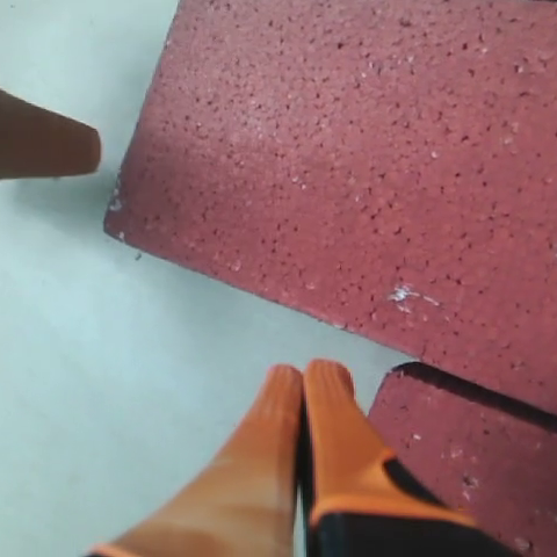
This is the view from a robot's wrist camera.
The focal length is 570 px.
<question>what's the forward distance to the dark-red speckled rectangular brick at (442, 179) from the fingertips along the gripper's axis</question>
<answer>~2.8 inches</answer>
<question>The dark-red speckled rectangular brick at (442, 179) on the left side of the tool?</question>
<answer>no</answer>
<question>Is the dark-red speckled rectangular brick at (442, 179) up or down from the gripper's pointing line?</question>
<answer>up</answer>
